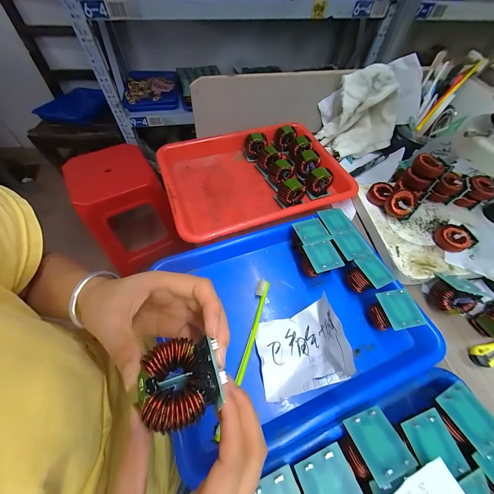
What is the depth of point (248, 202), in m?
0.403
